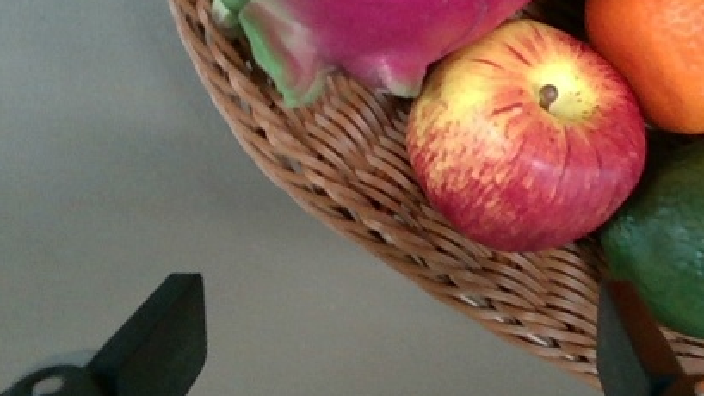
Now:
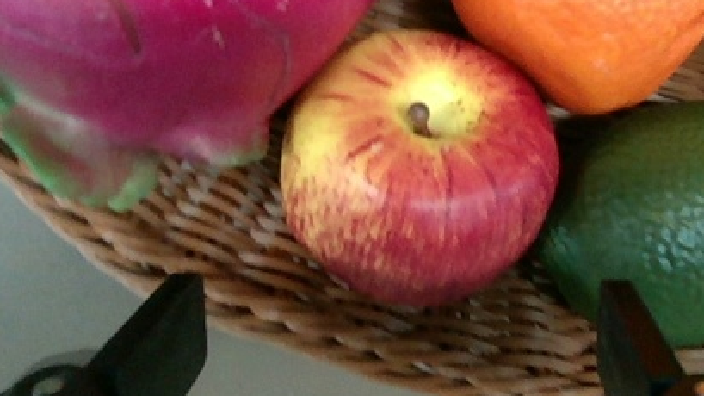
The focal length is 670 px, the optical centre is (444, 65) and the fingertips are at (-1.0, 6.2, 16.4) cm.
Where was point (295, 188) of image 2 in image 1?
[435, 127]
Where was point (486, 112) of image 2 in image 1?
[599, 107]
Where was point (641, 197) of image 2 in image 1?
out of view
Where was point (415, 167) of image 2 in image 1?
[544, 135]
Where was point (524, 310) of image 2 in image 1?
[564, 277]
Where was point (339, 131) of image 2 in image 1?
[489, 91]
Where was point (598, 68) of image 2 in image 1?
out of view
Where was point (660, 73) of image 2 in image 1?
out of view
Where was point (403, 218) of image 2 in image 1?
[527, 172]
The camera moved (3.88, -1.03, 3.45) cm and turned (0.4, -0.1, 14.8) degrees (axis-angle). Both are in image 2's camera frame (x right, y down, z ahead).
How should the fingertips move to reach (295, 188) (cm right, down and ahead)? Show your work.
Match in image 1: (435, 127)
Lens distortion: small
With the camera's turn undone = (435, 127) rotated by (-0.4, 0.1, -14.8) degrees = (453, 132)
Parallax in x = 453 − 295 = 158 px
Pixels from centre = 453 − 444 = 9 px
Depth = (focal length × move right − pixels from centre × move ahead) / parallax = (670 × 3.88 − 9 × 3.45) / 158 = (2599.6 − 31.05) / 158 = 2568.55 / 158 = 16.3 cm
Right of the camera = (x − centre x) × depth / focal length = (295 − 444) × 16.3 / 670 = -3.6 cm
Down from the camera = (y − centre y) × depth / focal length = (188 − 65) × 16.3 / 670 = 3.0 cm
Offset = (right, down, depth) − fingertips = (-3.6, 3.0, 16.3) − (-1.0, 6.2, 16.4) = (-2.6, -3.2, -0.1) cm
If I closed now, would that point be between the fingertips? no
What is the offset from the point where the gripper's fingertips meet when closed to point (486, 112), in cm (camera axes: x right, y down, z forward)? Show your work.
Match in image 1: (599, 107)
Lens distortion: small
With the camera's turn undone = (599, 107) rotated by (-0.4, 0.1, -14.8) degrees = (606, 70)
Parallax in x = 606 − 486 = 120 px
Pixels from centre = 606 − 444 = 162 px
Depth = (focal length × move right − pixels from centre × move ahead) / parallax = (670 × 3.88 − 162 × 3.45) / 120 = (2599.6 − 558.9) / 120 = 2040.7 / 120 = 17.0 cm
Right of the camera = (x − centre x) × depth / focal length = (486 − 444) × 17.0 / 670 = 1.1 cm
Down from the camera = (y − centre y) × depth / focal length = (112 − 65) × 17.0 / 670 = 1.2 cm
Offset = (right, down, depth) − fingertips = (1.1, 1.2, 17.0) − (-1.0, 6.2, 16.4) = (2.1, -5.0, 0.6) cm
If I closed now, would that point be between the fingertips? no
